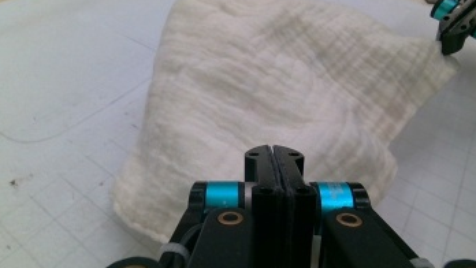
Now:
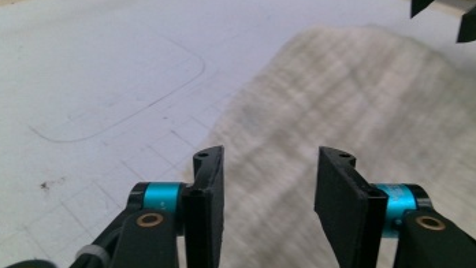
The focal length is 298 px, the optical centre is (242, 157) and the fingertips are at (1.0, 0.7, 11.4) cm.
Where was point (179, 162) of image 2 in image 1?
[141, 153]
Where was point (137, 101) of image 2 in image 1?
[99, 100]
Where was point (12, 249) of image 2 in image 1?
out of view
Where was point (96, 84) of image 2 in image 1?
[60, 85]
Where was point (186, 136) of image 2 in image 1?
[147, 129]
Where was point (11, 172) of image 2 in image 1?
out of view
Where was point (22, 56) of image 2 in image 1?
out of view
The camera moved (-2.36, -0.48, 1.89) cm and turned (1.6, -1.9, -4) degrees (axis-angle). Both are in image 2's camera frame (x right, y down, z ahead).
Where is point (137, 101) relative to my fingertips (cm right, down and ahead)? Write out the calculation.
In image 1: (99, 100)
Lens distortion: small
Without the rotation = (99, 100) rotated by (-1.6, 1.9, 4) degrees = (116, 100)
Disparity in x = 116 - 137 = -21 px
Pixels from centre = 116 - 242 = -126 px
Depth = (focal length * move right - pixels from centre * move ahead) / disparity = (298 * (-2.36) - (-126) * 1.89) / (-21) = (-703.28 - (-238.14)) / (-21) = -465.14 / (-21) = 22.1 cm
Right of the camera = (x - centre x) * depth / focal length = (137 - 242) * 22.1 / 298 = -7.8 cm
Down from the camera = (y - centre y) * depth / focal length = (101 - 157) * 22.1 / 298 = -4.2 cm
From the fingertips = (right, down, depth) - fingertips = (-7.8, -4.2, 22.1) - (1.0, 0.7, 11.4) = (-8.8, -4.9, 10.7) cm
If I closed now, would that point be between the fingertips? no
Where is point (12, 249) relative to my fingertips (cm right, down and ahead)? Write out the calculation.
In image 1: out of view, so can't triangulate
Depth by eye ≈ 14.2 cm
Right of the camera = (x - centre x) * depth / focal length = (12 - 242) * 14.2 / 298 = -11.0 cm
Down from the camera = (y - centre y) * depth / focal length = (249 - 157) * 14.2 / 298 = 4.4 cm
From the fingertips = (right, down, depth) - fingertips = (-11.0, 4.4, 14.2) - (1.0, 0.7, 11.4) = (-12.0, 3.7, 2.8) cm
If I closed now, would that point be between the fingertips? no
